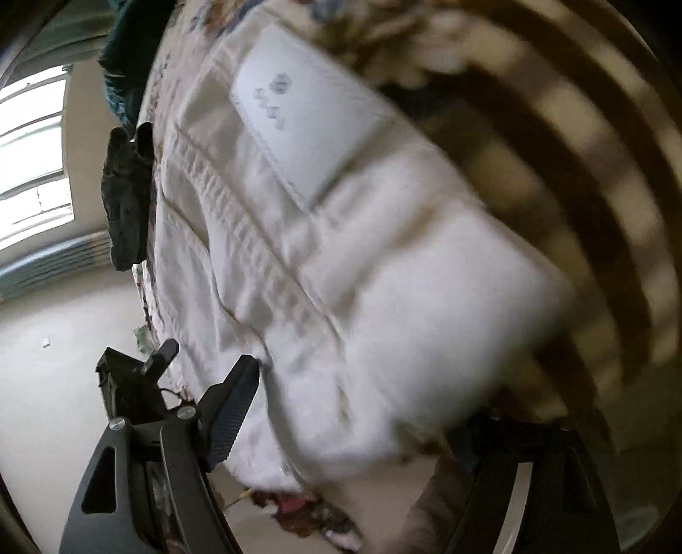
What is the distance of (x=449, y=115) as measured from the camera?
0.06m

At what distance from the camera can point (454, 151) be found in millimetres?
65

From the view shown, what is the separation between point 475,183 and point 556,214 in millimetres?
26

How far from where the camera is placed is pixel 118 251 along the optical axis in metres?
0.40

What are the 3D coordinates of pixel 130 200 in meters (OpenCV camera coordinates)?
(-0.365, -0.157, 0.335)

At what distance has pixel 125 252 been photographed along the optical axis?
407 mm

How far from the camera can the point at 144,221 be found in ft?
1.25

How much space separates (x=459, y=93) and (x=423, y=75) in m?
0.01

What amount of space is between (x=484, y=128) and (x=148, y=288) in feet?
2.50

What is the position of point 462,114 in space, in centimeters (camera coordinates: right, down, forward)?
(3.7, -5.3, 6.0)

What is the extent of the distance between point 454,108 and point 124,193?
1.619 feet

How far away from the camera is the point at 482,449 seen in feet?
0.20

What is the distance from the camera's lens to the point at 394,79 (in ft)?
0.22

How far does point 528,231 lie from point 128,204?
0.52m

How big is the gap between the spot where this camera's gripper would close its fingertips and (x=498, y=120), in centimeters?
12.3

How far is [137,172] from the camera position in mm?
322

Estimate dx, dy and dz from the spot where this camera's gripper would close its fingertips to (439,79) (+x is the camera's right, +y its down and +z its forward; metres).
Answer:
(0.031, -0.103, -0.070)

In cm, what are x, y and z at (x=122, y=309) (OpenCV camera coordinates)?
(-201.2, 17.6, 183.1)

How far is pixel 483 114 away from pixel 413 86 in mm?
26

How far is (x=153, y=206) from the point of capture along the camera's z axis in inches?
14.25
